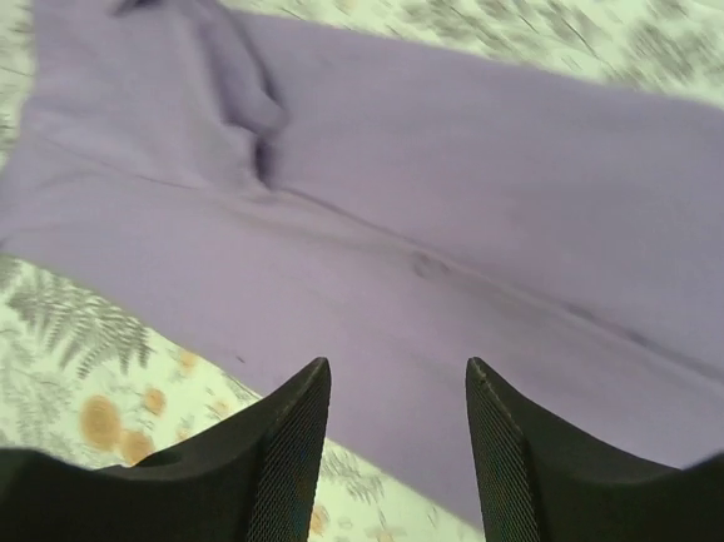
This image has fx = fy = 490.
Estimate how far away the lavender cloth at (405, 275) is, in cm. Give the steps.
Actual span ≈ 22.8 cm
Endpoints: (366, 457), (453, 53)
Apparent span = √((453 - 366)² + (457 - 53)²) = 413 px
Distance from the camera = focal length · actual span / apparent span = 490 · 22.8 / 413 = 27.1 cm
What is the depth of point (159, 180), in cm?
33.5
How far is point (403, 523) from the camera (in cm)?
27.4
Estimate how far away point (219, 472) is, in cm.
6.5
